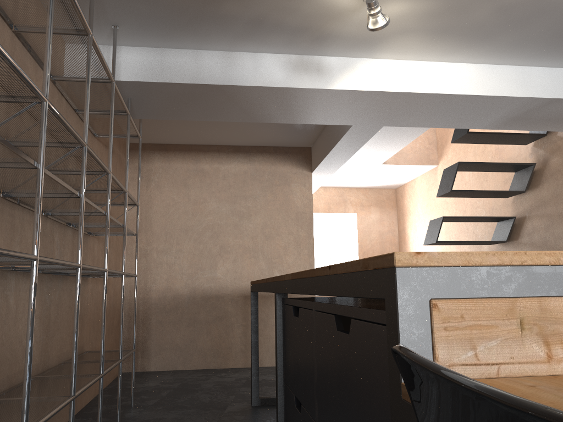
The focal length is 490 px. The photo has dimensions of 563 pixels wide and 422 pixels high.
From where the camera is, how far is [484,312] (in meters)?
0.80

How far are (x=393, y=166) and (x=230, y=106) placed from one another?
3824 mm

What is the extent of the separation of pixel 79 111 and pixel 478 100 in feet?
9.61

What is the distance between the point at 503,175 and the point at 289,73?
3.20 m

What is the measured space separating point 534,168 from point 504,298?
15.1ft

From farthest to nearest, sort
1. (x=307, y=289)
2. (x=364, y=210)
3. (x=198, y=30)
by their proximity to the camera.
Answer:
(x=364, y=210) → (x=198, y=30) → (x=307, y=289)

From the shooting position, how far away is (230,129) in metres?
5.27

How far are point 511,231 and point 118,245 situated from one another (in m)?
4.18

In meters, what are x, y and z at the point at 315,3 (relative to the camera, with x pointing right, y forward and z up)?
(0.19, 2.80, 1.19)

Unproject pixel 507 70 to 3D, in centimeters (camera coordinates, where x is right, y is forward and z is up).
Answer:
(168, 364, 104)

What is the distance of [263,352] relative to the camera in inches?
217

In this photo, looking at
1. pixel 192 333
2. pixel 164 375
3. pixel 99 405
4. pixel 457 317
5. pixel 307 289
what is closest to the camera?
pixel 457 317

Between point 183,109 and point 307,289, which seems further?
point 183,109

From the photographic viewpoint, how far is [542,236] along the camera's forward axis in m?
4.76

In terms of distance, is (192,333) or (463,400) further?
(192,333)

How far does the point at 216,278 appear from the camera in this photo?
5561mm

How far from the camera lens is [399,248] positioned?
332 inches

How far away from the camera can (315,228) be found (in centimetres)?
834

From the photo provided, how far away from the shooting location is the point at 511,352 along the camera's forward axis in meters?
0.79

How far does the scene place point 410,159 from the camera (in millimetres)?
6946

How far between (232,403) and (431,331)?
3.29 metres

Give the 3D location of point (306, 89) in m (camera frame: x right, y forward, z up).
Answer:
(0.18, 3.42, 0.84)

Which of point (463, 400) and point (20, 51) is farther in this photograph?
point (20, 51)
